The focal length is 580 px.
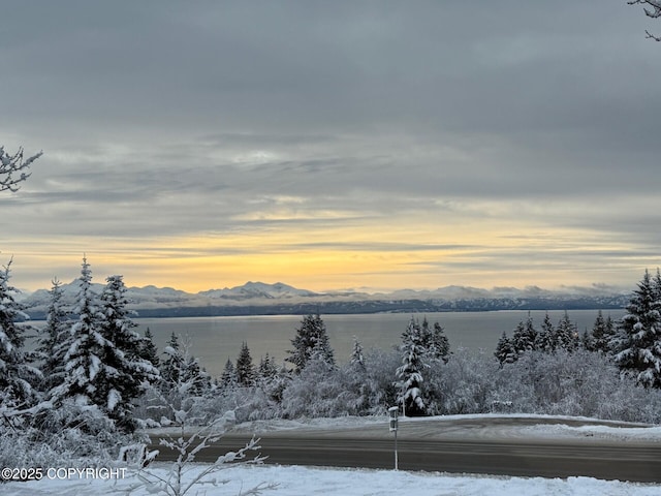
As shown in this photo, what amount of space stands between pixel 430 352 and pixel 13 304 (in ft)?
92.3

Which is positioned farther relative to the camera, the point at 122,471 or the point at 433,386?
the point at 433,386

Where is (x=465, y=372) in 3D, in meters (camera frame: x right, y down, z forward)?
(9.75, 9.00, 42.00)

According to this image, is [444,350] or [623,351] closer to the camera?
[623,351]

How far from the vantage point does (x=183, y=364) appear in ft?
33.3

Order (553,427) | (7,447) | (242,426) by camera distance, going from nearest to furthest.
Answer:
(7,447) → (553,427) → (242,426)

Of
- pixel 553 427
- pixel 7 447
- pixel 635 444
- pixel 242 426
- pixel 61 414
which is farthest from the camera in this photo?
pixel 242 426

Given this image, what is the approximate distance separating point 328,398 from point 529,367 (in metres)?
15.5

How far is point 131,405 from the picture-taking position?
977 inches

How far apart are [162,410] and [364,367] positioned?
48.6 feet

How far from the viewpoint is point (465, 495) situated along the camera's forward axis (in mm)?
12148

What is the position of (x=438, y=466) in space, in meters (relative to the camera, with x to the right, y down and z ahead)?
(3.32, 6.73, 17.89)

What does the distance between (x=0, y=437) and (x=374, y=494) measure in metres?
8.23

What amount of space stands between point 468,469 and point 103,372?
15.2 meters

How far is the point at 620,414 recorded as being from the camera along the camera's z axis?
35.4 metres

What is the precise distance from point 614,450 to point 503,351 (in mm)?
49702

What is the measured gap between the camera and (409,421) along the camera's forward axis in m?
30.1

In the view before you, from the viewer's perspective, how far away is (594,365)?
133 feet

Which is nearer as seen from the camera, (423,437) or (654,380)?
(423,437)

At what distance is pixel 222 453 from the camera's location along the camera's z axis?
22.5 meters

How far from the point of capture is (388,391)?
42.3 m

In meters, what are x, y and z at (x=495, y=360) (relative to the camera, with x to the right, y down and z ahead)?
(12.84, 8.73, 45.25)

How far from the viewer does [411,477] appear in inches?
556
